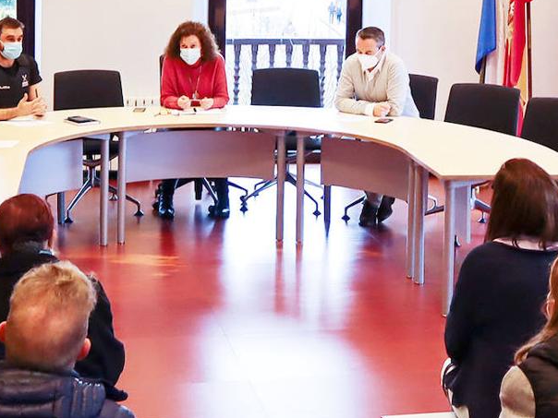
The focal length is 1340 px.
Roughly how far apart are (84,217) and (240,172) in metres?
1.15

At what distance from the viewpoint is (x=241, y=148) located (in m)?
8.45

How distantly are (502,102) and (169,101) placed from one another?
2.04 metres

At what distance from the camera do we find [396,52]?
34.5 ft

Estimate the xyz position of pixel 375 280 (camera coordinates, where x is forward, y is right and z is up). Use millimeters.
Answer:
(7317, 524, -393)

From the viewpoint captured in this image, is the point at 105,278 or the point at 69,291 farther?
the point at 105,278

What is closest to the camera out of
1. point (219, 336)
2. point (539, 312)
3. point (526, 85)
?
point (539, 312)

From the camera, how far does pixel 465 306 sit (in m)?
3.88

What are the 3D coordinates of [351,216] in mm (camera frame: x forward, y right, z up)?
(9104, 489, -51)

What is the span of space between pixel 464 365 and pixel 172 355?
219 centimetres

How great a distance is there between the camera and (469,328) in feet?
12.7

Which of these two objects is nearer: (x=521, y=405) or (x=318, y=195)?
(x=521, y=405)

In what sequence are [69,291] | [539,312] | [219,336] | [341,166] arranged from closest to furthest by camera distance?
1. [69,291]
2. [539,312]
3. [219,336]
4. [341,166]

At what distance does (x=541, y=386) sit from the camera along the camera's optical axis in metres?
2.93

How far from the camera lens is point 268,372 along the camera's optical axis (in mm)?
5682

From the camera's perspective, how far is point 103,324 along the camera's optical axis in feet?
12.3

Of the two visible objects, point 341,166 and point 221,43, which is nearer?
point 341,166

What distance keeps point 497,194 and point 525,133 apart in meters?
3.74

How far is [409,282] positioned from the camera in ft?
23.9

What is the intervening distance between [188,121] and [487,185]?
1836mm

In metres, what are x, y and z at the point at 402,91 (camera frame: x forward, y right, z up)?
(8.28, 0.75, 0.72)

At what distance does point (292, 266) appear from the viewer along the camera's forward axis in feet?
25.0

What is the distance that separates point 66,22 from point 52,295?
7636 millimetres
